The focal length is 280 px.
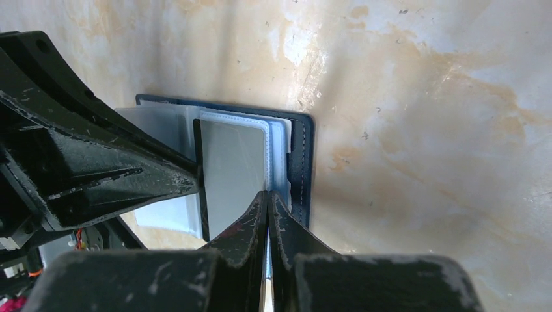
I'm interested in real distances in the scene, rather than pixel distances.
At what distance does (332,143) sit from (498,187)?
63mm

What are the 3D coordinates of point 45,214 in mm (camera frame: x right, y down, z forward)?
(-130, 32, 157)

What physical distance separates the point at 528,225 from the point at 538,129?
3.2 cm

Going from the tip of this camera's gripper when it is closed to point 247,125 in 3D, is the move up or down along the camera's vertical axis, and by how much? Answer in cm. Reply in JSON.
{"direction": "up", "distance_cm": 3.8}

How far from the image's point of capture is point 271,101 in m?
0.144

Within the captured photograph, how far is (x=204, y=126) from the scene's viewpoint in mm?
171

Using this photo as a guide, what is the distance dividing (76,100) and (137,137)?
3.6cm

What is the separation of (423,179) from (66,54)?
1.185 ft

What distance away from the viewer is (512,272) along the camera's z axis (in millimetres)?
98

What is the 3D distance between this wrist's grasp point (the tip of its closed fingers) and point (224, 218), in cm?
4.8

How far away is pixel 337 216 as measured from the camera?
0.137 meters

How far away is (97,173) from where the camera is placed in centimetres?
16.1

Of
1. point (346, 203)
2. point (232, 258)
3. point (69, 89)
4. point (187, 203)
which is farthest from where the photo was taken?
point (187, 203)

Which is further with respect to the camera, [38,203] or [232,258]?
[38,203]

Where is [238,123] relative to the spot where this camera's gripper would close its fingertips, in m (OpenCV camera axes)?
(-0.016, -0.039, 0.003)

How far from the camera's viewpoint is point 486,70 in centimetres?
8.8

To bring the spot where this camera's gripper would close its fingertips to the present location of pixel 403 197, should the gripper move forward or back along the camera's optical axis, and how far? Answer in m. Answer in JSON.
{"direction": "back", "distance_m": 0.034}

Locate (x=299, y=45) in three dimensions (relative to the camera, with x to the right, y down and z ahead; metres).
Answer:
(0.011, -0.051, 0.126)

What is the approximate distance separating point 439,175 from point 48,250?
809mm

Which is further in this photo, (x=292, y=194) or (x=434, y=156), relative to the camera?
(x=292, y=194)

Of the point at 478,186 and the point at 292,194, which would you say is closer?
the point at 478,186

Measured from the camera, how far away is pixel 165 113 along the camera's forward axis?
0.189 metres

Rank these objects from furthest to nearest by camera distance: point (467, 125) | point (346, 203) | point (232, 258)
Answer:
point (346, 203) → point (467, 125) → point (232, 258)

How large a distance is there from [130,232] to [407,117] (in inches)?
13.30

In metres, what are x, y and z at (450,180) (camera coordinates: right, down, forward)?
(0.064, 0.008, 0.102)

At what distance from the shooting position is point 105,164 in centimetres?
15.9

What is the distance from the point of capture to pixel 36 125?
0.458 ft
